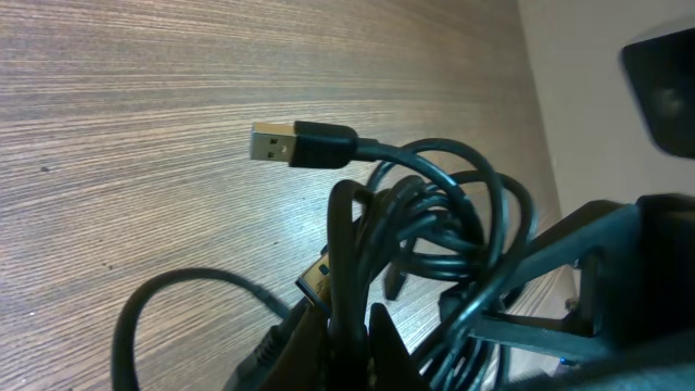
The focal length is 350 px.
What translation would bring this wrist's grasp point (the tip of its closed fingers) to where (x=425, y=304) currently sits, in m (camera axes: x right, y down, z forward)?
(0.092, 0.095, 0.322)

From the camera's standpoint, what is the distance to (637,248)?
0.13m

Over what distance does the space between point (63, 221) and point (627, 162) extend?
88.4 cm

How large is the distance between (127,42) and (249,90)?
89mm

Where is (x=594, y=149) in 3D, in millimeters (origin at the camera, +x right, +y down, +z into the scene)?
(517, -99, 732)

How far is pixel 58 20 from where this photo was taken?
0.21m

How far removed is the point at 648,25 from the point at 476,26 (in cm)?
33.2

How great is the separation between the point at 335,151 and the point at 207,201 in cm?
17.3

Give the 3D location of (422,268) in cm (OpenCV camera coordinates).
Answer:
(3.0, 2.9, 14.1)

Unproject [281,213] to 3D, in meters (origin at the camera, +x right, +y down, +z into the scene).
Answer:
(-0.056, 0.014, 0.298)

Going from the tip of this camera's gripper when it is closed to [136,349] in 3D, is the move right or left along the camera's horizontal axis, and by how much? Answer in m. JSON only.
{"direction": "left", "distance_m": 0.130}

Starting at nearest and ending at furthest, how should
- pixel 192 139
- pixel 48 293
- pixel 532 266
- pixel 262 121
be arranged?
1. pixel 532 266
2. pixel 48 293
3. pixel 192 139
4. pixel 262 121

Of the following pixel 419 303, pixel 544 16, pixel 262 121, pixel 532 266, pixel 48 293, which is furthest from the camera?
pixel 544 16

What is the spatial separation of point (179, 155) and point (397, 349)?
22.8 centimetres

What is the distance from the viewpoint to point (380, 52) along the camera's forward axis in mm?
415

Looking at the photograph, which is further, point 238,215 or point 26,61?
point 238,215

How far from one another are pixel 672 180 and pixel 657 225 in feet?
2.43

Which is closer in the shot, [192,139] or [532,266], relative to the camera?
[532,266]

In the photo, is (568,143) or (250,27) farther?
(568,143)

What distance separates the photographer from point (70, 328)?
0.639 feet

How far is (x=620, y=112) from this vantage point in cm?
69.1

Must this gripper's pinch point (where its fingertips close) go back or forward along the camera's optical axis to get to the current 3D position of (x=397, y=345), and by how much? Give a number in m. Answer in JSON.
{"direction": "back", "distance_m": 0.027}

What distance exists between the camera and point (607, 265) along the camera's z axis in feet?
0.43

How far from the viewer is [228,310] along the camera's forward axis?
25.7cm

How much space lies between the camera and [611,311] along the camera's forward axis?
0.443 ft

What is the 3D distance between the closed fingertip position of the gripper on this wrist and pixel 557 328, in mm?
96

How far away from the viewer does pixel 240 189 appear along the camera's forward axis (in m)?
0.28
